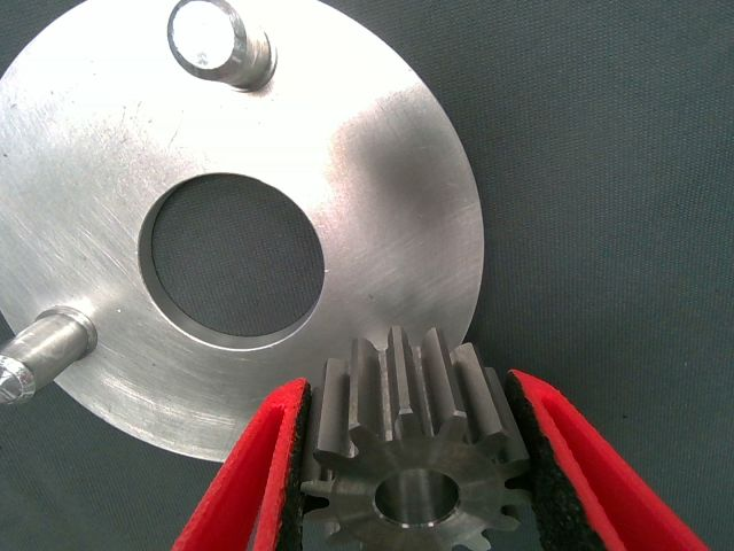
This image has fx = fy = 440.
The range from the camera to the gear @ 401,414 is 2.8 inches.
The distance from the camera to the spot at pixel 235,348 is 5.2 inches.
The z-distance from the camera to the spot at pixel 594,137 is 4.6 inches.
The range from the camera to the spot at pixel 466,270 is 4.8 inches.
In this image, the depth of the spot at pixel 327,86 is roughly 4.2 inches.
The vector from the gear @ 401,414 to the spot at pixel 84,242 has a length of 3.9 inches.
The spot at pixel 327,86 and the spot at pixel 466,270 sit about 2.3 inches from each other.
